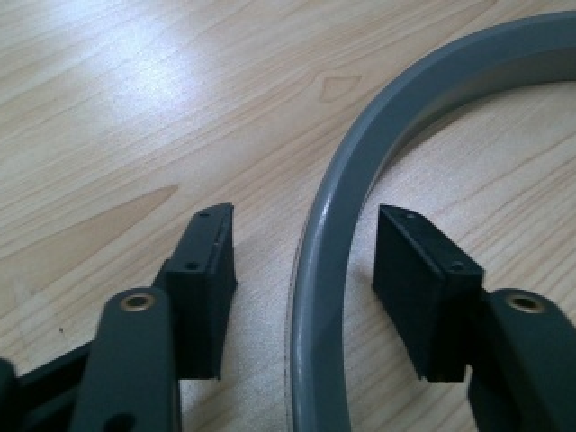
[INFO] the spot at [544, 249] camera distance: 119 mm.
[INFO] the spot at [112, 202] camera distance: 121 mm.
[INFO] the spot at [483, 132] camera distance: 143 mm.
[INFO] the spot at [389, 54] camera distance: 164 mm.
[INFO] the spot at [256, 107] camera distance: 145 mm.
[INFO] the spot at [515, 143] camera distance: 141 mm.
